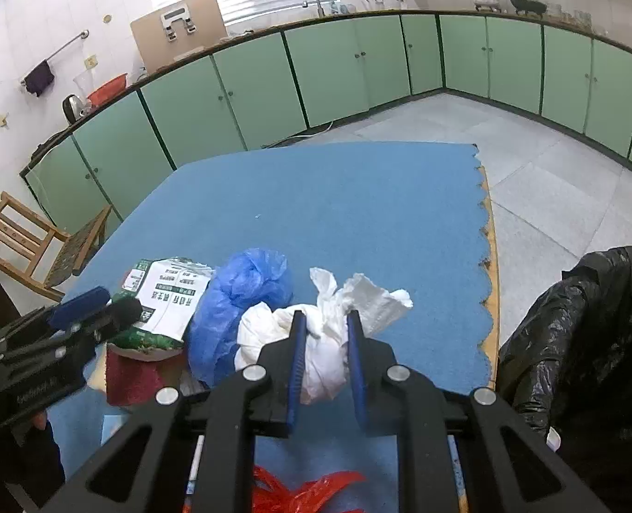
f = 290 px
### Which is farther out, the blue-covered counter near [348, 198] or the scrunched blue plastic bag near [237, 304]?
I'd go with the blue-covered counter.

### How far is the crumpled white paper wad near [325, 332] located from the scrunched blue plastic bag near [237, 304] in cm?
Around 7.1 cm, point to point.

### Depth ordering question: point [273, 158] in front of the crumpled white paper wad near [325, 332] relative to the camera? Return a boolean.
false

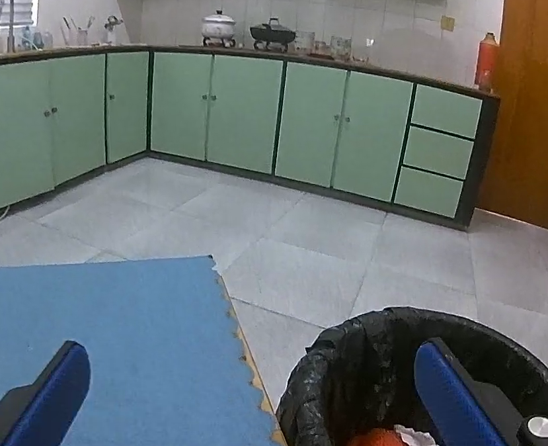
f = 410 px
### Which is farther out, the black bag near [318, 398] or point [194, 30]?
I'd go with point [194, 30].

### How far is point [421, 69] located from the black bag near [318, 398] in cm?
Around 245.3 cm, point to point.

### Depth ordering question: point [421, 69] in front of point [11, 416] relative to the camera? Return a boolean.
false

